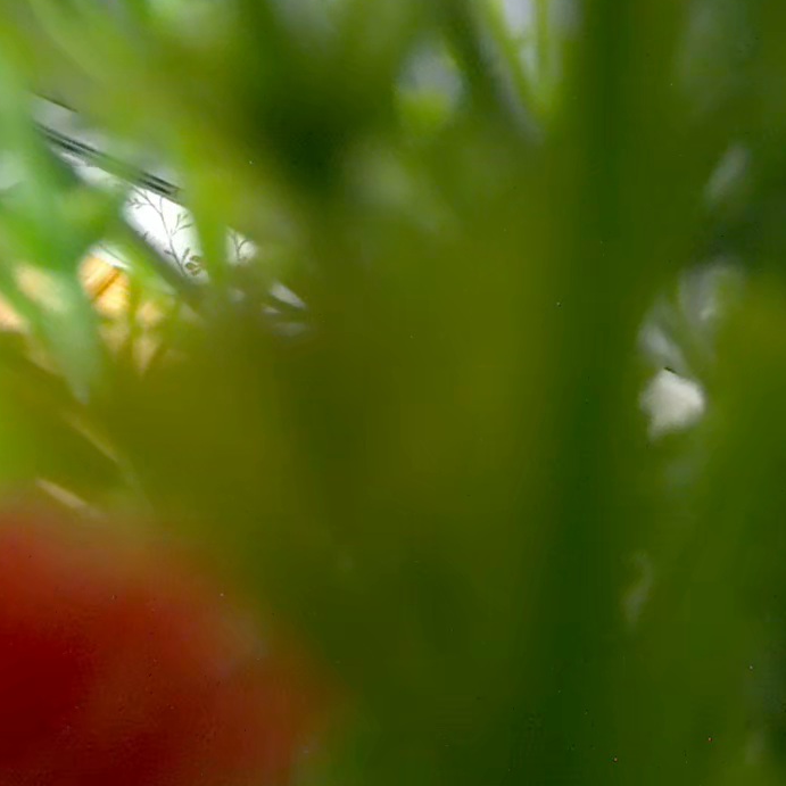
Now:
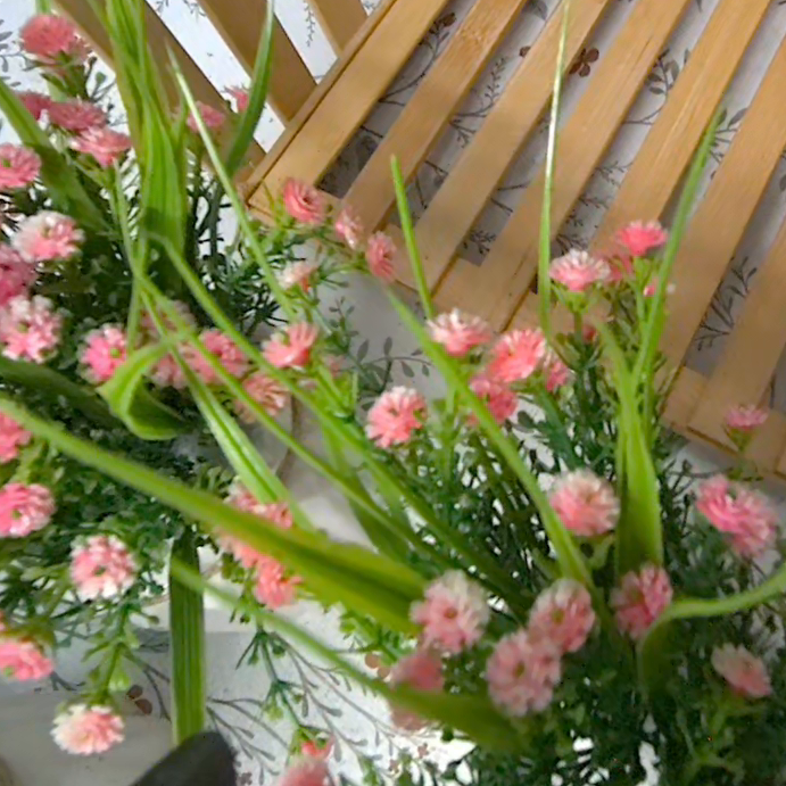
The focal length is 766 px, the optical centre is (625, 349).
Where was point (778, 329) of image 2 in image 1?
out of view
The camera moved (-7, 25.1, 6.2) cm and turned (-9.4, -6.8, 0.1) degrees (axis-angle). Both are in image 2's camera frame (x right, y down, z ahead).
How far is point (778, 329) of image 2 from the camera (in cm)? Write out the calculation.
Match in image 1: out of view, so can't triangulate
Estimated depth ≈ 27.0 cm
